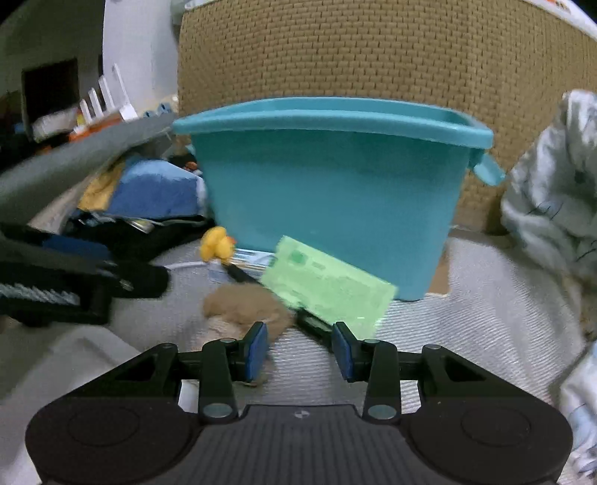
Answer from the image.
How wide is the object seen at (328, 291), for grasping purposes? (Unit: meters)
0.047 m
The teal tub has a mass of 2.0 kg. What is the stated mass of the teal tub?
2.0 kg
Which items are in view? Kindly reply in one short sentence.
In view are a teal tub, a yellow duck, a flat green item, a fuzzy brown object, piled fabrics and a woven panel.
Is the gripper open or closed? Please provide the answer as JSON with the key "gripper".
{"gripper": "open"}
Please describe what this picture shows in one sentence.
A black gripper with two blue-tipped fingers faces a cloth-covered surface holding a large teal tub, a flat green item, a fuzzy brown object and a small yellow duck, with a pile of fabric to the left.
